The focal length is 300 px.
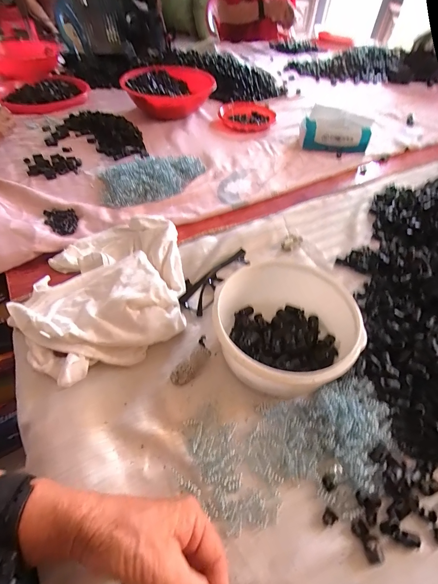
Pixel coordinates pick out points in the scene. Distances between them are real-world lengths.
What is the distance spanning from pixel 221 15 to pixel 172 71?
681 millimetres

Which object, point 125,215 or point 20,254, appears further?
point 125,215

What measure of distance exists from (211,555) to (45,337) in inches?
11.11

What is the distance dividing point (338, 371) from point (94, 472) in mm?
255

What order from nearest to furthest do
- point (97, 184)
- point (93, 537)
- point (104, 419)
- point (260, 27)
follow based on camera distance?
1. point (93, 537)
2. point (104, 419)
3. point (97, 184)
4. point (260, 27)

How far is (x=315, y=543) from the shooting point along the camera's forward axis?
0.267 meters

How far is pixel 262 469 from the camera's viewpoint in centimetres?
30.0

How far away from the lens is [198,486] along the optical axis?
28.9 cm

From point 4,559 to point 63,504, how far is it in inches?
1.95

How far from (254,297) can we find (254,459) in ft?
0.632

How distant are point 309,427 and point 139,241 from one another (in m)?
0.378

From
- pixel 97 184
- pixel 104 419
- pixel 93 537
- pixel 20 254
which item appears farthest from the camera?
pixel 97 184

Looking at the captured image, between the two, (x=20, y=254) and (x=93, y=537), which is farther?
(x=20, y=254)

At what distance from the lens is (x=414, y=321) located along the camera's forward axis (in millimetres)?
378

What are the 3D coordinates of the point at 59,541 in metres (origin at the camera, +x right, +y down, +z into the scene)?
(-0.112, 0.175, 0.213)

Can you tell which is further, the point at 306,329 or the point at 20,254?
the point at 20,254

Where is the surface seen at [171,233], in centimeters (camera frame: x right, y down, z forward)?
(-7.6, -9.4, 48.7)

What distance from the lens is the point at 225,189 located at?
0.629 m

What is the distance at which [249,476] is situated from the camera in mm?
297

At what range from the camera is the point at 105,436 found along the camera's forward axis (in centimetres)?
31.8

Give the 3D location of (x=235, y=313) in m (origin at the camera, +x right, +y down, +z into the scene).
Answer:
(0.022, 0.030, 0.415)

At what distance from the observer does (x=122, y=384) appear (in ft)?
1.168

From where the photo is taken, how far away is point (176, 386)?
1.162 feet
